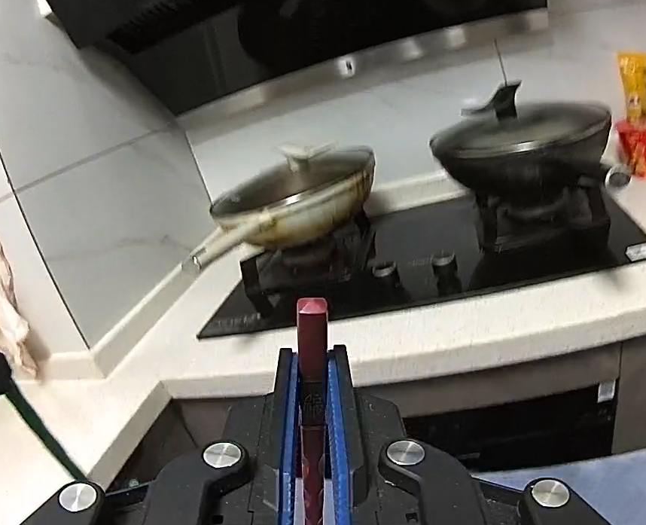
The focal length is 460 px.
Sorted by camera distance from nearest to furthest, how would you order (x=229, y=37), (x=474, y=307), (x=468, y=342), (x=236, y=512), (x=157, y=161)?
(x=236, y=512) < (x=468, y=342) < (x=474, y=307) < (x=229, y=37) < (x=157, y=161)

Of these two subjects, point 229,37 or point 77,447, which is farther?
point 229,37

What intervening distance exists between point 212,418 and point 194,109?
705 mm

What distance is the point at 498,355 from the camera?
540 mm

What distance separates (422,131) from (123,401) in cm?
82.4

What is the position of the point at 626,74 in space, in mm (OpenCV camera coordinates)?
(673, -408, 809)

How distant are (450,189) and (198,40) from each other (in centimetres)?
64.1

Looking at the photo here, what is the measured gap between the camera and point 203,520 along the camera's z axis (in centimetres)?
6.2

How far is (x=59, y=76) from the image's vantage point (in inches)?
29.22

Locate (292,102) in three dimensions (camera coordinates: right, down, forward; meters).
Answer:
(-0.071, -0.373, 1.049)

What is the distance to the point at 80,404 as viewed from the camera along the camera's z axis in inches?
26.80

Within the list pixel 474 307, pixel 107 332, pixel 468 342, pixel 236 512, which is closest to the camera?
pixel 236 512

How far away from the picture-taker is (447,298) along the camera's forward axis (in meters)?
0.65

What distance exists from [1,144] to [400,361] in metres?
0.69

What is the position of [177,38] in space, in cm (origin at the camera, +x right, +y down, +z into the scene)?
(-30.3, -46.6, 86.0)

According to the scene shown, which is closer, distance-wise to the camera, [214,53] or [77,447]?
[77,447]

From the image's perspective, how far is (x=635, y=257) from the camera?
552 mm

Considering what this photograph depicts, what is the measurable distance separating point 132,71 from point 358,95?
52.0 centimetres

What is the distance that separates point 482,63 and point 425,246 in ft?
1.47

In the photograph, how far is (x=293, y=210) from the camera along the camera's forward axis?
2.406ft

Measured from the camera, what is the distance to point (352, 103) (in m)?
1.02

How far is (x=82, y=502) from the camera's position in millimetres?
62

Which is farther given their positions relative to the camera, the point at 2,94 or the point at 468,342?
the point at 2,94
